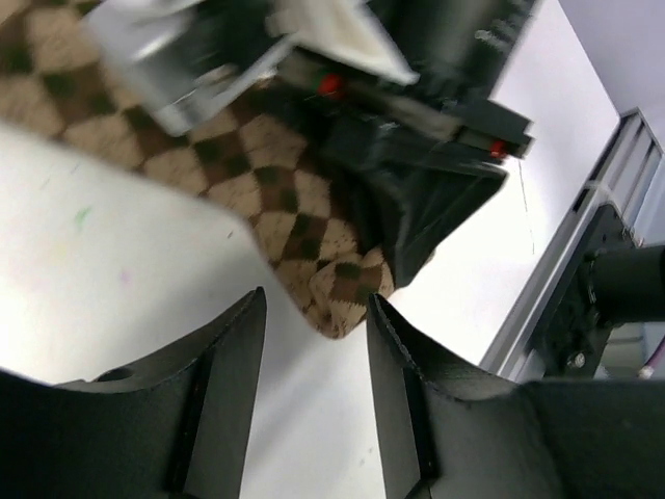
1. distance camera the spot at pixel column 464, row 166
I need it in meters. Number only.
0.157
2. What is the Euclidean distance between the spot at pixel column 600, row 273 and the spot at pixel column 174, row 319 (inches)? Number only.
13.1
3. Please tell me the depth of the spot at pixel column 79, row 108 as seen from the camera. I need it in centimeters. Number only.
17.1
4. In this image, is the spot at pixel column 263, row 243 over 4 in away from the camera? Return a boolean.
true
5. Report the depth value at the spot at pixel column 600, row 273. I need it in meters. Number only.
0.336
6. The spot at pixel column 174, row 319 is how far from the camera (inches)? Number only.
7.1
